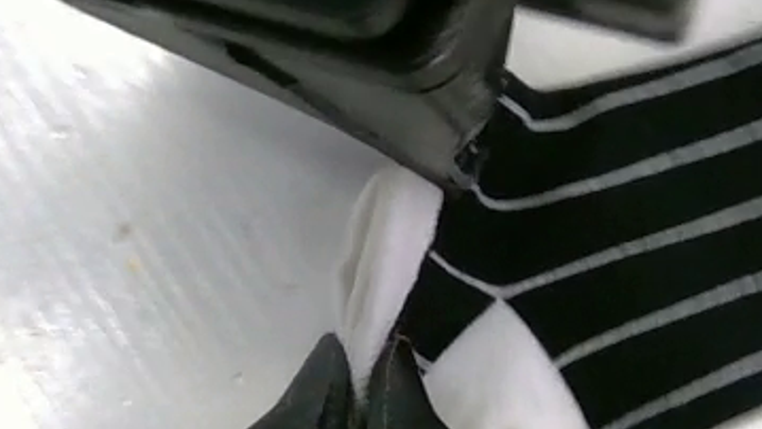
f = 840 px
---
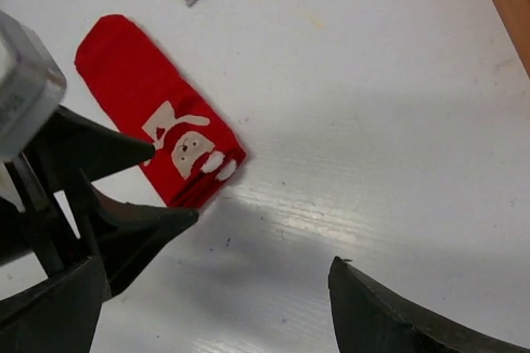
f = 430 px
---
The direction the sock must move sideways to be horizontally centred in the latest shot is right.
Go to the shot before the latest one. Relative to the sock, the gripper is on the left.
